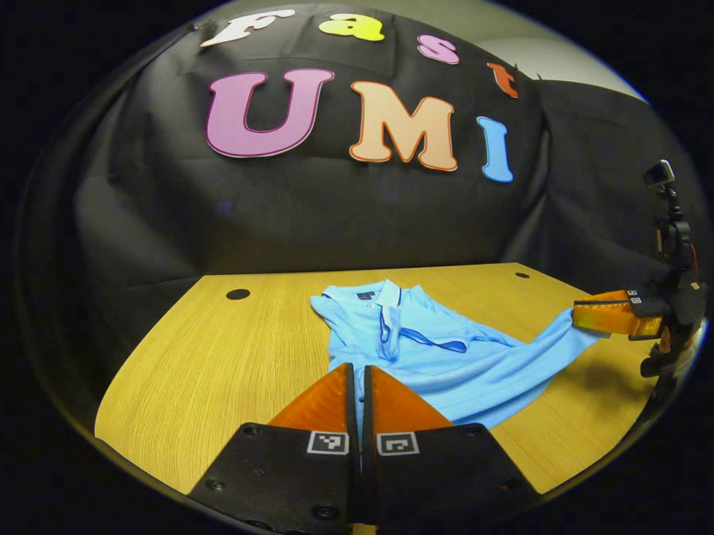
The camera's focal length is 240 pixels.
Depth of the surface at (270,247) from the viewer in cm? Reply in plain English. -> Somewhere near 57.1 cm.
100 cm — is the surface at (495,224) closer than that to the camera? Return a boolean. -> True
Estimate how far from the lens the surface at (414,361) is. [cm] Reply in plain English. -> Close to 27.4 cm.
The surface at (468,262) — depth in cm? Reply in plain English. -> 70.9 cm.
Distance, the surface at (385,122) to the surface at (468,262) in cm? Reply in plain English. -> Roughly 54.1 cm in a straight line.
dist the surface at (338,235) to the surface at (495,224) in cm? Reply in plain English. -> Around 51.6 cm.
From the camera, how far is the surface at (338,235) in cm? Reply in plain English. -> About 59.9 cm from the camera.
